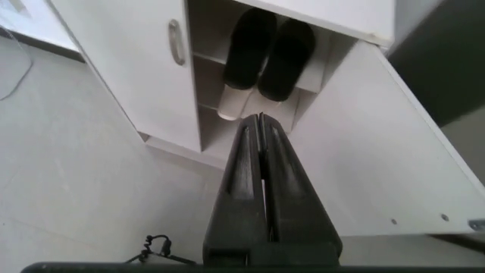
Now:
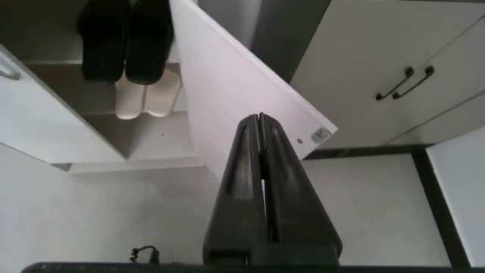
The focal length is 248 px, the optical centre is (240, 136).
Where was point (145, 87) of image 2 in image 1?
[249, 95]
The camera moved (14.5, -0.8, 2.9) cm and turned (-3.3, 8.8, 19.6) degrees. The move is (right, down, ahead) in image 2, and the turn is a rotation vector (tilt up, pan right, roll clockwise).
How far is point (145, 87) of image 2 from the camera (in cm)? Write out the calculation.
In image 1: (249, 95)
Lens distortion: small
Without the rotation = (249, 95) rotated by (3.3, -8.8, -19.6) degrees = (194, 86)
Shift in x = 194 − 145 = 49 px
Pixels from centre = 194 − 240 = -46 px
Depth = (focal length × move right − pixels from centre × move ahead) ÷ shift = (248 × 14.5 − (-46) × 2.9) ÷ 49 = (3596 − (-133.4)) ÷ 49 = 3729.4 ÷ 49 = 76.1 cm
